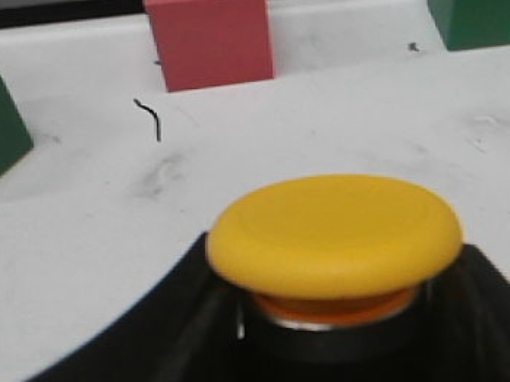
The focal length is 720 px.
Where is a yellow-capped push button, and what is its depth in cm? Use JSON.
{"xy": [333, 236], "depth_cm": 10.5}
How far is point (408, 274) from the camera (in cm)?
10.1
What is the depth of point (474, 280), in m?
0.10
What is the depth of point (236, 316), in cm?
10.6
